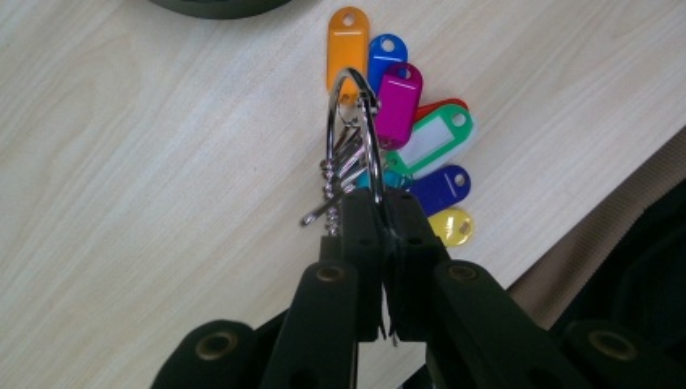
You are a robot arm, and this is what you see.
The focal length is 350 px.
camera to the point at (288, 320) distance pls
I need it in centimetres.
Around 5.9 centimetres.

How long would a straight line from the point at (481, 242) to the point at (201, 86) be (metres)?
Around 0.182 metres.

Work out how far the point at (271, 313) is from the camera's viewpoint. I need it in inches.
Around 8.4 inches.

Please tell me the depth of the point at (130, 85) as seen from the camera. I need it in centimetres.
Around 18.2 centimetres.

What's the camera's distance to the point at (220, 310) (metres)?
Around 0.212 metres.

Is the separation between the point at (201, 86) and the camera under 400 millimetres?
Yes.

